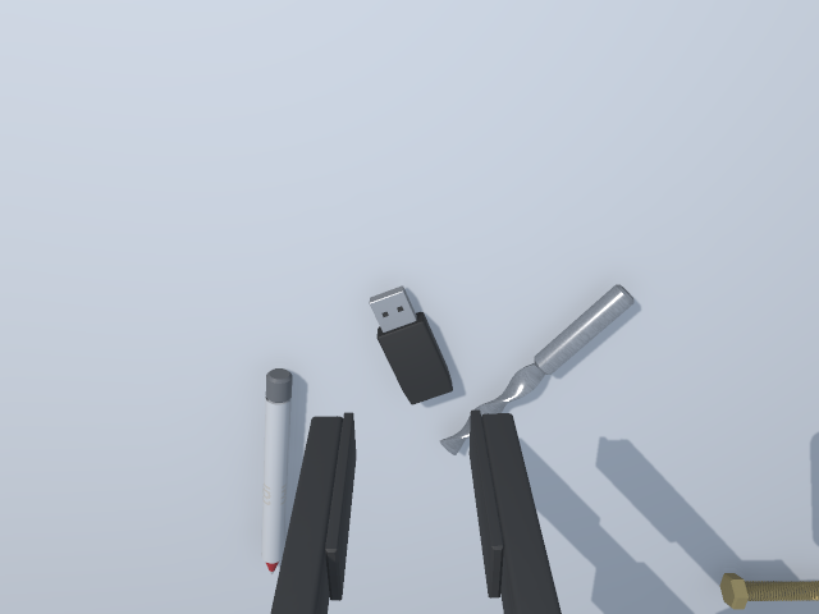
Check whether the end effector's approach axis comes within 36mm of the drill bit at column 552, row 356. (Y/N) N
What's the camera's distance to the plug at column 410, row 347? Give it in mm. 217
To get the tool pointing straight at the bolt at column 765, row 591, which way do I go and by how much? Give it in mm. right 150 and down 135
